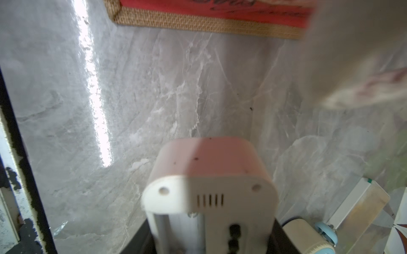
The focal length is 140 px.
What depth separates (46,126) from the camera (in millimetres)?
136

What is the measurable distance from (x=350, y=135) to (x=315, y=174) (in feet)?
0.301

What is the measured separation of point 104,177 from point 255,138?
19.5cm

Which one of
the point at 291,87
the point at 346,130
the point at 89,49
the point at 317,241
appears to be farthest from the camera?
the point at 346,130

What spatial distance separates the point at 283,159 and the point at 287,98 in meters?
0.090

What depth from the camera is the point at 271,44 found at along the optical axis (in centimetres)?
18.0

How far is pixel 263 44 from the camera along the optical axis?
0.177 metres

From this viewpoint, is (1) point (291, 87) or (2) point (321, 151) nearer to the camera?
(1) point (291, 87)

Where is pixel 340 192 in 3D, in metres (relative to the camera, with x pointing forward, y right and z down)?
(0.286, 0.277, 0.122)

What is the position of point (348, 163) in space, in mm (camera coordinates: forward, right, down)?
(273, 281, 66)

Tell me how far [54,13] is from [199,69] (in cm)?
13.3

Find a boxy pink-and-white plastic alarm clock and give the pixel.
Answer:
[208,171]

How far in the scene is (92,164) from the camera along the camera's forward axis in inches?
6.08

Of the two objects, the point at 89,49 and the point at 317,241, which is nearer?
the point at 89,49

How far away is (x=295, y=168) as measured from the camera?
238 millimetres

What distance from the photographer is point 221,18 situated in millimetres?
156

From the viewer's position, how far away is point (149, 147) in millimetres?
167

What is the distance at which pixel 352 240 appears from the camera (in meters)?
0.290
